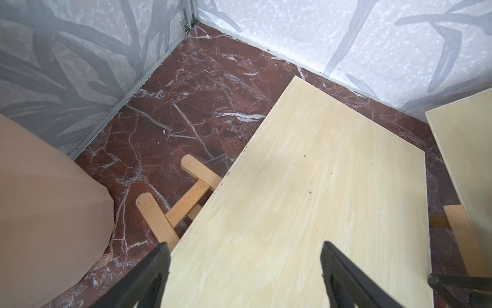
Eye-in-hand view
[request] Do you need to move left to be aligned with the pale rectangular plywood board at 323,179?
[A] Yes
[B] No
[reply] B
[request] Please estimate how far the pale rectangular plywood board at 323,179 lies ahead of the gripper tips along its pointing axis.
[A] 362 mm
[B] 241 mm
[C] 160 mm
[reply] C
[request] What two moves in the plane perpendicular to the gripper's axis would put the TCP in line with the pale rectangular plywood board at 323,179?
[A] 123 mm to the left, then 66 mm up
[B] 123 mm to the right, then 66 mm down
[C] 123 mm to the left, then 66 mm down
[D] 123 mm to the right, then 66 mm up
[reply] B
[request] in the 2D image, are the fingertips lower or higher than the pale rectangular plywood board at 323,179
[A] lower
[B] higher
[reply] A
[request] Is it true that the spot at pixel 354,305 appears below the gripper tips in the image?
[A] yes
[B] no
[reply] A
